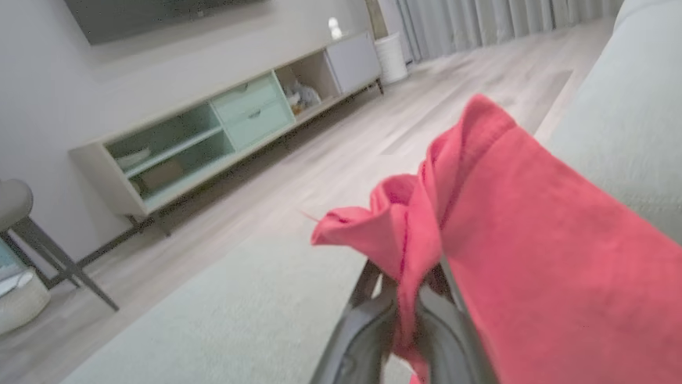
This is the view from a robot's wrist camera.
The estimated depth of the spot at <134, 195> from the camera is 185.1 centimeters.
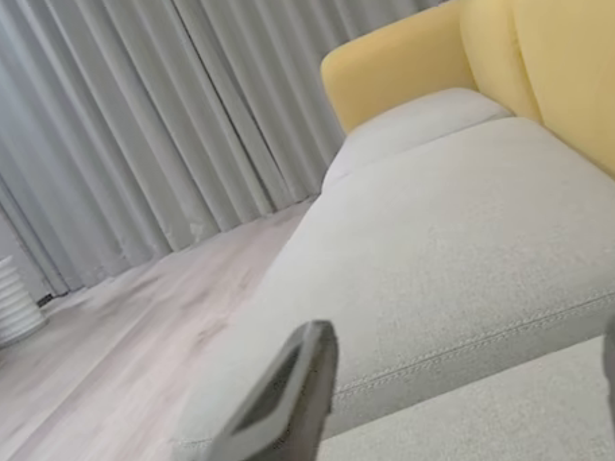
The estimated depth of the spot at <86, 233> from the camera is 400.6 centimeters.
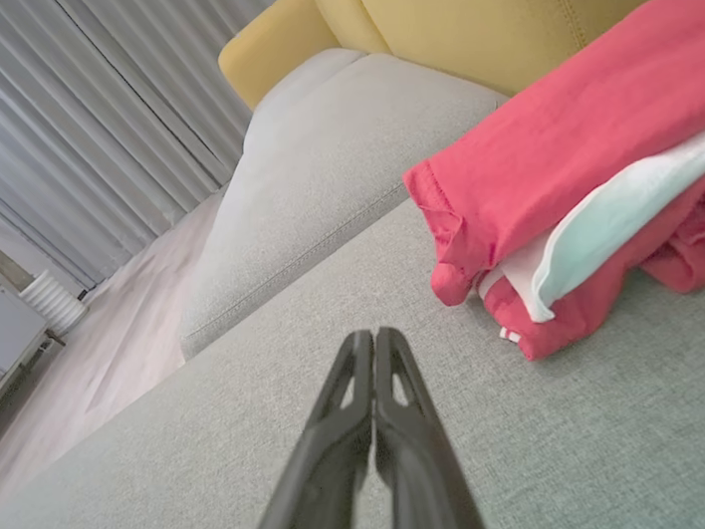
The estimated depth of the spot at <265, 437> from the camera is 25.9 centimeters.
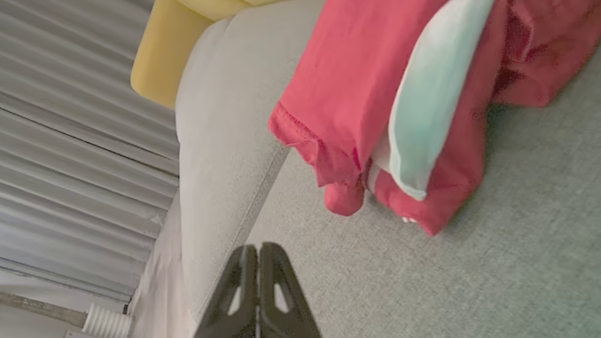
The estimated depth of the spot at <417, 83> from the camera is 16.4 centimeters.
